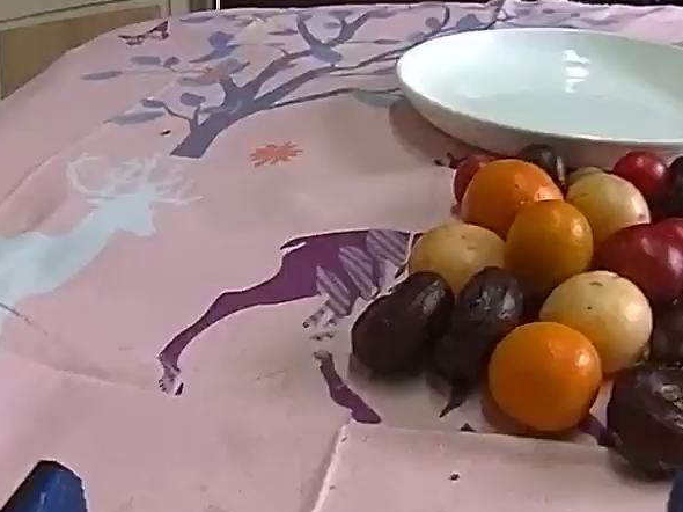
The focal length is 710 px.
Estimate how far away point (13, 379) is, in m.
0.26
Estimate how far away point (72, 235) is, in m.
0.36
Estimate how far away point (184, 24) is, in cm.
75.3
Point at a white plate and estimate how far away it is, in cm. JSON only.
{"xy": [601, 95], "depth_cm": 50.8}
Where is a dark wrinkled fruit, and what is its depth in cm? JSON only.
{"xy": [672, 419], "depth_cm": 20.5}
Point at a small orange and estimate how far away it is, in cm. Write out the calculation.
Position in the image: (543, 373)
Opposite edges: (495, 351), (594, 401)
Size in pixels = √((594 - 495)² + (401 - 351)²) = 111 px
True size ≈ 3.7 cm
Distance = focal length · true size / size in pixels = 710 · 3.7 / 111 = 23.7 cm
